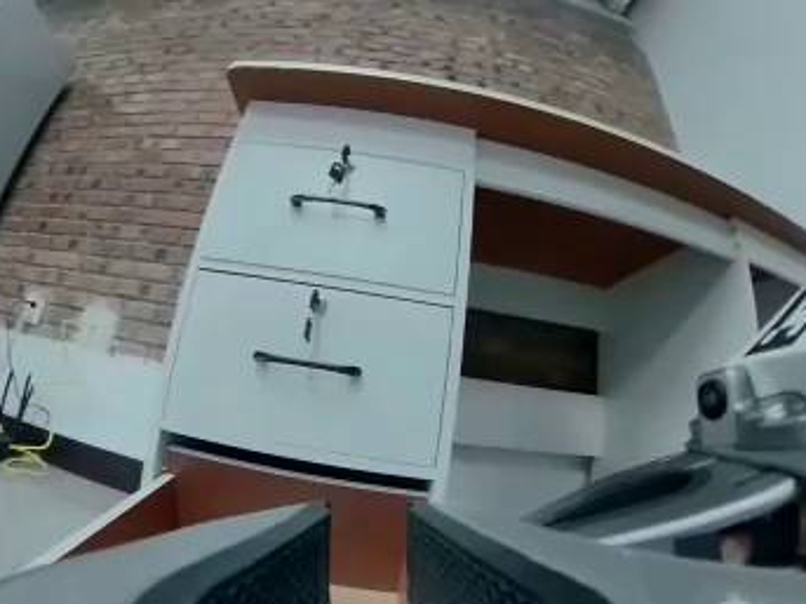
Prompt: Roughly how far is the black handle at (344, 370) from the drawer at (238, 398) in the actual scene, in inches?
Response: 4.7 in

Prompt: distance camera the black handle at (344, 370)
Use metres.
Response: 0.359 m

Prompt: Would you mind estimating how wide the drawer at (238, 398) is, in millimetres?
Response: 180 mm

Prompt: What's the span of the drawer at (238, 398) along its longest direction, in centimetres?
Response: 29.9 cm

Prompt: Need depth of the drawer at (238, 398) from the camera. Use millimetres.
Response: 360 mm

